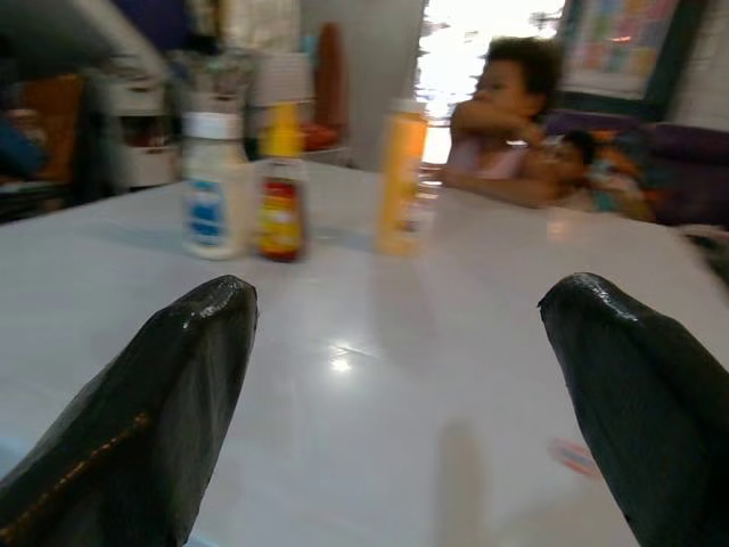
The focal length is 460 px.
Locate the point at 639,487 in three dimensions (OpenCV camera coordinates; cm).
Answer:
(4.3, 3.4, 7.3)

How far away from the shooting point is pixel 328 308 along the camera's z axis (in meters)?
0.39

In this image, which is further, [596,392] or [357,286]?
[357,286]

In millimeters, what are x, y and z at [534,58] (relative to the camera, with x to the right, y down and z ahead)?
(349, -432, 947)

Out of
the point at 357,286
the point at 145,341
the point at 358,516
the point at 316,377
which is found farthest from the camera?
the point at 357,286

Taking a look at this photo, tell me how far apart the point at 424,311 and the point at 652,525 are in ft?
1.10

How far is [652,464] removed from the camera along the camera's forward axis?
0.228ft

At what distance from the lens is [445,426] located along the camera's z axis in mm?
270

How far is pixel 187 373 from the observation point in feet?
0.22

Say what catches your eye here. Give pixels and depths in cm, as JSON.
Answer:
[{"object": "bottles", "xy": [279, 193], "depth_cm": 45.2}]

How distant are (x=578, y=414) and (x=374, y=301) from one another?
0.32m

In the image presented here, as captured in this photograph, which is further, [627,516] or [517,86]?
[517,86]

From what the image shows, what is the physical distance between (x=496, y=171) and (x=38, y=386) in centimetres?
85.3

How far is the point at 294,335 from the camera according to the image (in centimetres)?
35.2

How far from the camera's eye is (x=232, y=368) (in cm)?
8.9

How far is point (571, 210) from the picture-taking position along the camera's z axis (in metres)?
0.85

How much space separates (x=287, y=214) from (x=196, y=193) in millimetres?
87

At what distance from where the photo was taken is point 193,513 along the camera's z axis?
75 millimetres
